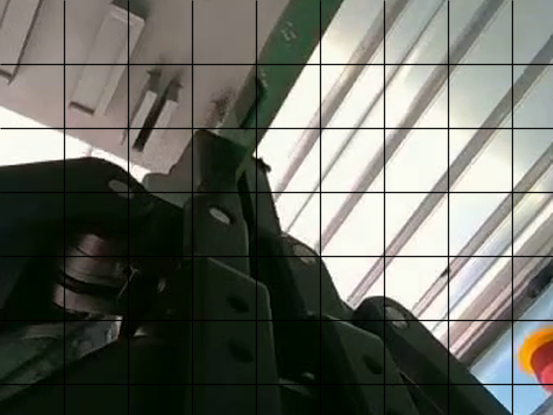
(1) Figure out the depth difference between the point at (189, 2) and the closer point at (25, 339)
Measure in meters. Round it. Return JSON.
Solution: {"value_m": 0.19}
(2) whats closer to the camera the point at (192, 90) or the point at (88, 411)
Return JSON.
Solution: {"value": "point at (88, 411)"}
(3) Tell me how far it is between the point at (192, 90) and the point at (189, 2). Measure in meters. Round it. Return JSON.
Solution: {"value_m": 0.04}
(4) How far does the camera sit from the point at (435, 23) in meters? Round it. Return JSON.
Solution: {"value_m": 0.32}
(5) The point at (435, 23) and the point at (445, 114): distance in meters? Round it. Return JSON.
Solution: {"value_m": 0.05}
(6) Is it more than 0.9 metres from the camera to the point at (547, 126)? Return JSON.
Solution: {"value": false}
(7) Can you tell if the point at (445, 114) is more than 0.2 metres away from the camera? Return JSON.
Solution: {"value": true}
